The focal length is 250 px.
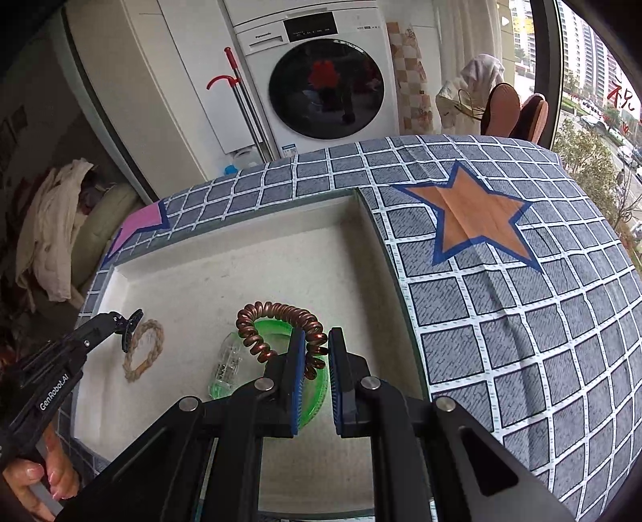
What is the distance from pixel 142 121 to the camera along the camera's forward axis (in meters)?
0.600

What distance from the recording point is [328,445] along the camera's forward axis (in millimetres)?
115

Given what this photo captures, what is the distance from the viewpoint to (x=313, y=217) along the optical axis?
0.204 m

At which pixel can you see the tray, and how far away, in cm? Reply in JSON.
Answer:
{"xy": [225, 257], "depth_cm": 22.0}

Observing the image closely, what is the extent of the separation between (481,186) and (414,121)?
1063 millimetres

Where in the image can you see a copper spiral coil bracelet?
(273,315)

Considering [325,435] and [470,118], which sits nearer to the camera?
[325,435]

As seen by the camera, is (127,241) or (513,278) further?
(127,241)

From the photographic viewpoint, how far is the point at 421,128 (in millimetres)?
999

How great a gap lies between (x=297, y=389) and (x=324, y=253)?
0.135 m

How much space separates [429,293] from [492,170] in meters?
0.200

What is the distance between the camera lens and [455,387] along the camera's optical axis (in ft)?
0.384

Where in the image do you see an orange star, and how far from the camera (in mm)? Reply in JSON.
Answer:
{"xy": [474, 221], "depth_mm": 183}

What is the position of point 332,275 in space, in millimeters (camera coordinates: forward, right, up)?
(183, 14, -1)

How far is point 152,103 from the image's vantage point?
558mm

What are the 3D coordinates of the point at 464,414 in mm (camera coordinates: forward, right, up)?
(55, 45, -42)

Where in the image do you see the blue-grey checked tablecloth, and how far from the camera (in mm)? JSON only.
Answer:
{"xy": [522, 321], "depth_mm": 123}

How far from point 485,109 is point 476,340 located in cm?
78.6

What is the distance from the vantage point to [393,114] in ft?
3.037

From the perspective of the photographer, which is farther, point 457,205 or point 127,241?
point 127,241

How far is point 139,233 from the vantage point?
1.035 ft
